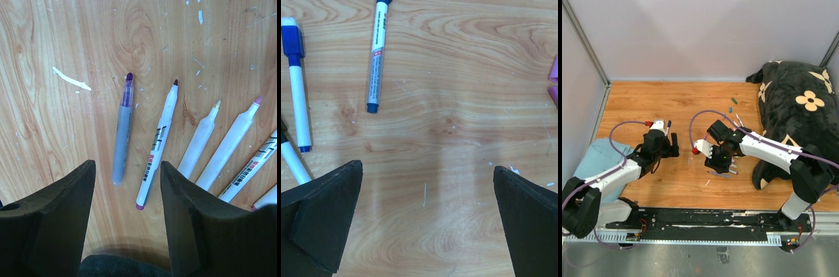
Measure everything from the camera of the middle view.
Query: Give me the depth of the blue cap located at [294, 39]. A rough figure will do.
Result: 19 centimetres
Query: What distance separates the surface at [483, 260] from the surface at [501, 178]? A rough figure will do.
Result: 12 centimetres
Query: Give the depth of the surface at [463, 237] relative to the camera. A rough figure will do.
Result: 21 centimetres
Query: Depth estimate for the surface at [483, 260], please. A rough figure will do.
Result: 21 centimetres
